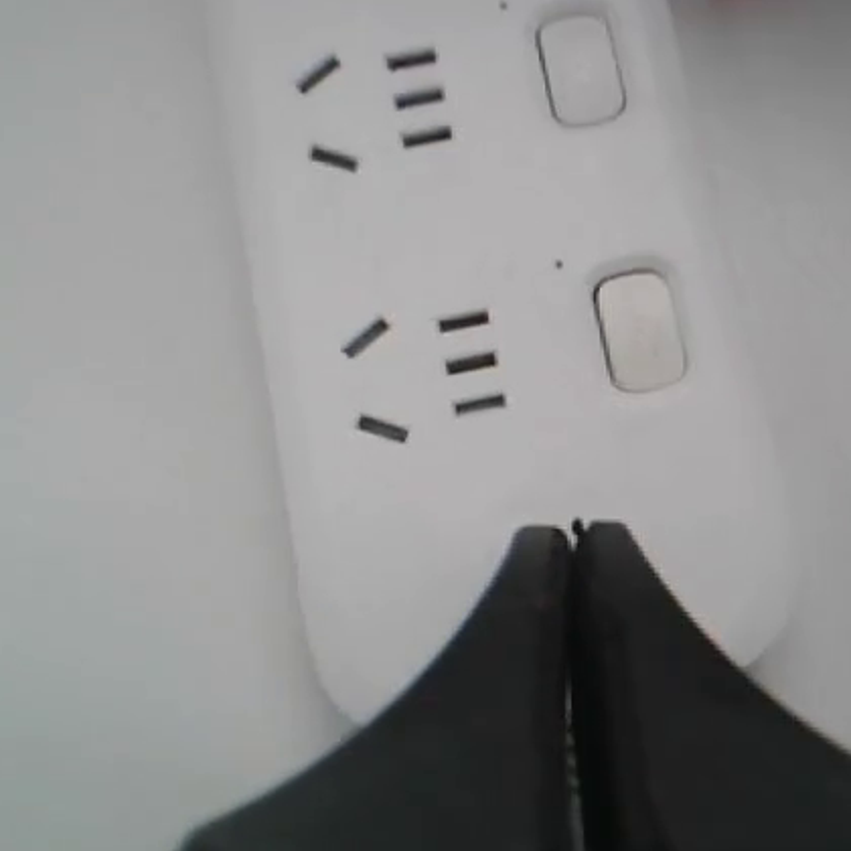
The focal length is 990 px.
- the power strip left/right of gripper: Left.
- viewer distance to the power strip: 14.4cm.
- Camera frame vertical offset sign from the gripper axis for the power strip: Up.
